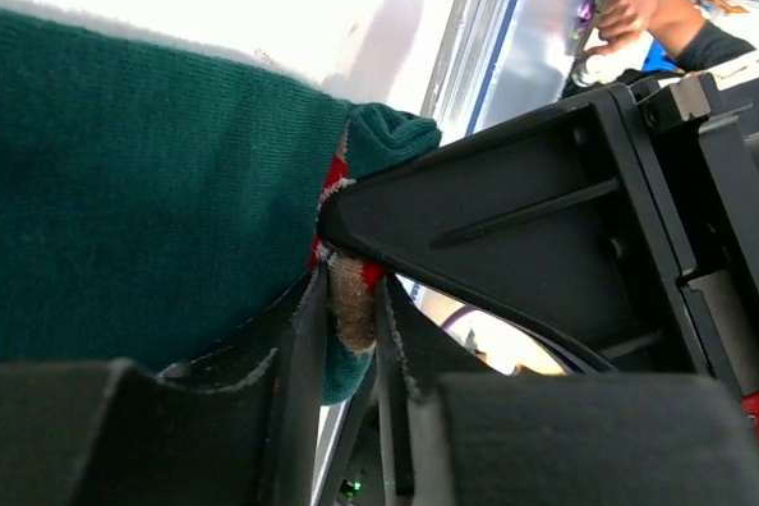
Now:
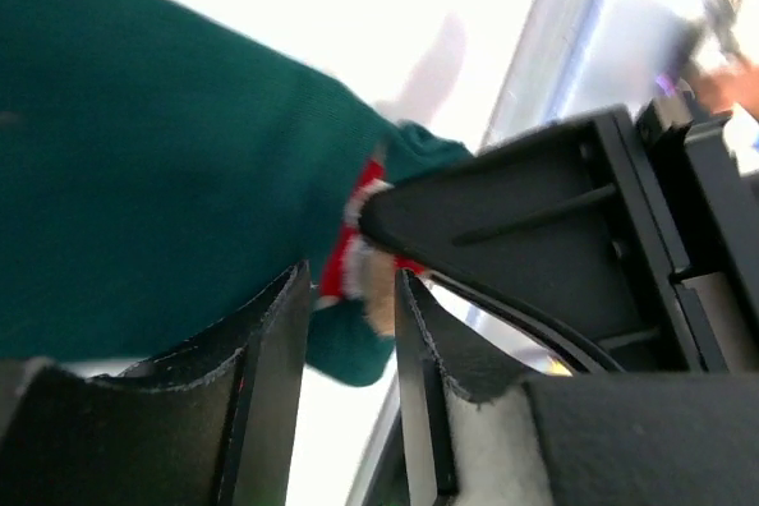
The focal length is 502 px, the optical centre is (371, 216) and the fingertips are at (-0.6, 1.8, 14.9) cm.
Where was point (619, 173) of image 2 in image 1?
[622, 165]
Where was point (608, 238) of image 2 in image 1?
[603, 233]
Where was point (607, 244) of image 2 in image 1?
[602, 240]
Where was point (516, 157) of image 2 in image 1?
[498, 143]
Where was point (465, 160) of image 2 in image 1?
[440, 148]
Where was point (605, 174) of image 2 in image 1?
[604, 164]
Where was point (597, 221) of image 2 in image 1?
[589, 213]
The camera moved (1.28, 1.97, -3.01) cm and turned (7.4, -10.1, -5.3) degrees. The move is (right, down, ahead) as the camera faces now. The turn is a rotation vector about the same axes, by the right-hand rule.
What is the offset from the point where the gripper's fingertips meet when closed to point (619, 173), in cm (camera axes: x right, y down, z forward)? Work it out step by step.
In image 1: (622, 165)
Lens distortion: small
With the camera's turn undone = (622, 165) rotated by (-7.4, 10.1, 5.3) degrees = (745, 258)
Disparity in x = 745 - 619 = 126 px
Pixels from centre = 745 - 371 = 374 px
Depth = (focal length * move right - pixels from centre * move ahead) / disparity = (502 * 1.28 - 374 * (-3.01)) / 126 = (642.56 - (-1125.74)) / 126 = 1768.3 / 126 = 14.0 cm
Right of the camera = (x - centre x) * depth / focal length = (619 - 371) * 14.0 / 502 = 6.9 cm
Down from the camera = (y - centre y) * depth / focal length = (173 - 216) * 14.0 / 502 = -1.2 cm
From the fingertips = (right, down, depth) - fingertips = (6.9, -1.2, 14.0) - (-0.6, 1.8, 14.9) = (7.5, -3.0, -0.9) cm
Between the fingers? no
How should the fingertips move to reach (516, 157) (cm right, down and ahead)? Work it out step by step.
In image 1: (498, 143)
Lens distortion: small
With the camera's turn undone = (498, 143) rotated by (-7.4, 10.1, 5.3) degrees = (600, 223)
Disparity in x = 600 - 516 = 84 px
Pixels from centre = 600 - 371 = 229 px
Depth = (focal length * move right - pixels from centre * move ahead) / disparity = (502 * 1.28 - 229 * (-3.01)) / 84 = (642.56 - (-689.29)) / 84 = 1331.85 / 84 = 15.9 cm
Right of the camera = (x - centre x) * depth / focal length = (516 - 371) * 15.9 / 502 = 4.6 cm
Down from the camera = (y - centre y) * depth / focal length = (157 - 216) * 15.9 / 502 = -1.9 cm
From the fingertips = (right, down, depth) - fingertips = (4.6, -1.9, 15.9) - (-0.6, 1.8, 14.9) = (5.2, -3.7, 1.0) cm
Between the fingers? no
